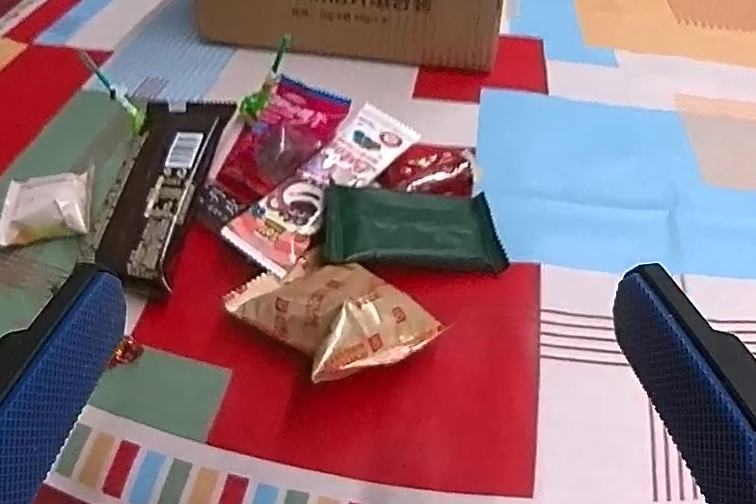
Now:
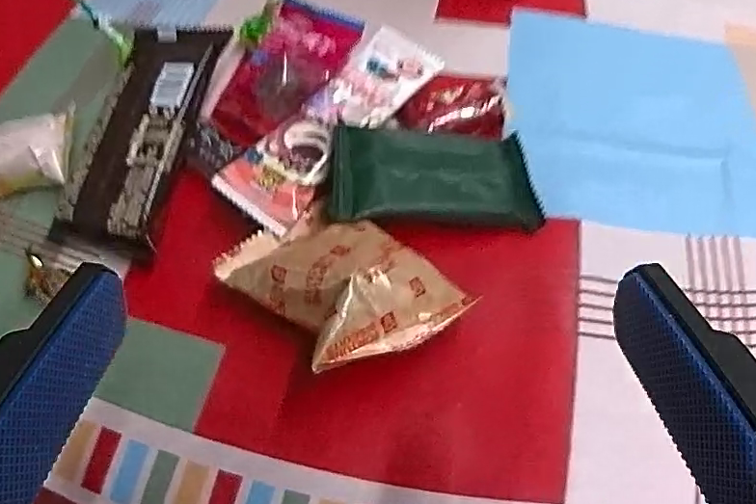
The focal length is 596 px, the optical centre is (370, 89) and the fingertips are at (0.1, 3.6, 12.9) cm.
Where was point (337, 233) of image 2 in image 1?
[330, 272]
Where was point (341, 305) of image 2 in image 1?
[336, 326]
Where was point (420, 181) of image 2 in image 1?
[400, 231]
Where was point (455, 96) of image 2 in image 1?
[430, 163]
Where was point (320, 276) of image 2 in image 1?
[317, 304]
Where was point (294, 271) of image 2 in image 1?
[295, 302]
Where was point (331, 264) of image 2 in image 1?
[326, 295]
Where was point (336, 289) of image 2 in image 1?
[331, 314]
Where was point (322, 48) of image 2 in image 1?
[314, 122]
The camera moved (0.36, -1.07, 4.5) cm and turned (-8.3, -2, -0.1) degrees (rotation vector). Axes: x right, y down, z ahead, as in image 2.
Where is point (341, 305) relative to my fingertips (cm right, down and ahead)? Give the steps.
Match in image 1: (336, 326)
Lens distortion: too large to triangulate
Estimated depth ~ 18.4 cm
Right of the camera ~ -0.9 cm
Down from the camera ~ 7.0 cm
Offset = (right, down, depth) - fingertips = (-0.9, 7.0, 18.4) - (0.1, 3.6, 12.9) = (-1.0, 3.4, 5.5) cm
If I closed now, would that point be between the fingertips? no
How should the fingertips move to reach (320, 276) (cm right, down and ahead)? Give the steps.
Match in image 1: (317, 304)
Lens distortion: too large to triangulate
Estimated depth ~ 19.4 cm
Right of the camera ~ -1.7 cm
Down from the camera ~ 6.3 cm
Offset = (right, down, depth) - fingertips = (-1.7, 6.3, 19.4) - (0.1, 3.6, 12.9) = (-1.8, 2.7, 6.5) cm
If I closed now, would that point be between the fingertips? no
